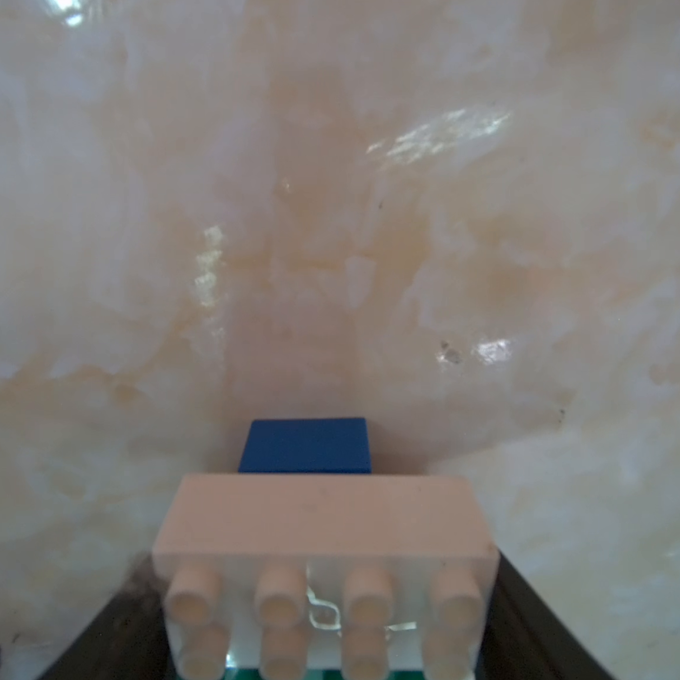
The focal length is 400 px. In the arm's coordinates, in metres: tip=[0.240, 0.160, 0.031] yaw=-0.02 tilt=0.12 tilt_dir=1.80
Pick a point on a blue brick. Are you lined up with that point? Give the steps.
Blue brick: pixel (306, 444)
Going straight down, the gripper lands at: (317, 559)
Error right in the picture ≈ -0.003 m
Error up in the picture ≈ 0.021 m
Picture right, in the arm's axes = (cos(yaw), sin(yaw)) = (cos(-0.02), sin(-0.02)) = (1.000, -0.020)
Picture up, in the arm's axes = (-sin(yaw), cos(yaw)) = (0.020, 1.000)
Move = error right × picture right + error up × picture up = -0.003 × (1.000, -0.020) + 0.021 × (0.020, 1.000) = (-0.003, 0.021) m
Goal = tip + move = (0.240, 0.160) + (-0.003, 0.021) = (0.237, 0.181) m
Length of the move = √((-0.003)² + 0.021²) = 0.021 m
Lined up (within 0.02 m)? 0.021 ≥ 0.02, so no
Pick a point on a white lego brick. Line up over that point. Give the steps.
White lego brick: pixel (323, 555)
Going straight down, the gripper lands at: (317, 559)
Error right in the picture ≈ 0.002 m
Error up in the picture ≈ 0.023 m
Picture right, in the arm's axes = (cos(yaw), sin(yaw)) = (cos(-0.02), sin(-0.02)) = (1.000, -0.020)
Picture up, in the arm's axes = (-sin(yaw), cos(yaw)) = (0.020, 1.000)
Move = error right × picture right + error up × picture up = 0.002 × (1.000, -0.020) + 0.023 × (0.020, 1.000) = (0.002, 0.023) m
Goal = tip + move = (0.240, 0.160) + (0.002, 0.023) = (0.242, 0.183) m
Length of the move = √(0.002² + 0.023²) = 0.023 m
Already lined up (within 0.02 m)? 0.023 ≥ 0.02, so no
